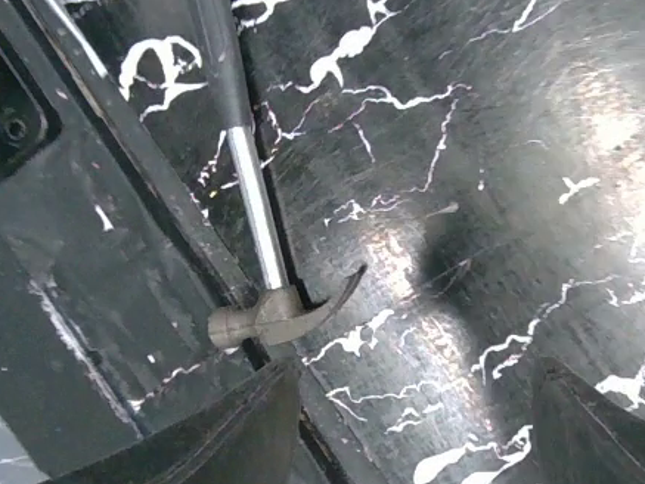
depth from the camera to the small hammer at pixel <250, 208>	0.260 m.
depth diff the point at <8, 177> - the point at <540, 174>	0.063 m.
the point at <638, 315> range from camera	0.232 m.
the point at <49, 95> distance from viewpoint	0.290 m.
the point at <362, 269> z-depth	0.260 m.
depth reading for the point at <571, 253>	0.236 m.
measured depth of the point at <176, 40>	0.270 m.
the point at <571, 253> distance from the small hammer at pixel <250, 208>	0.127 m.
